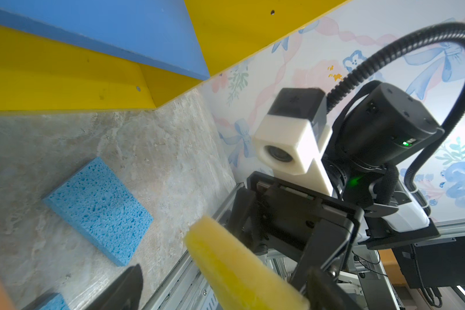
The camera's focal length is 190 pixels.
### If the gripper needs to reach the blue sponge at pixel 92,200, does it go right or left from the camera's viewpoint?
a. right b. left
b

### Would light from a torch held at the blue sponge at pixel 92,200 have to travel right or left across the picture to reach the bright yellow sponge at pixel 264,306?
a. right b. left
a

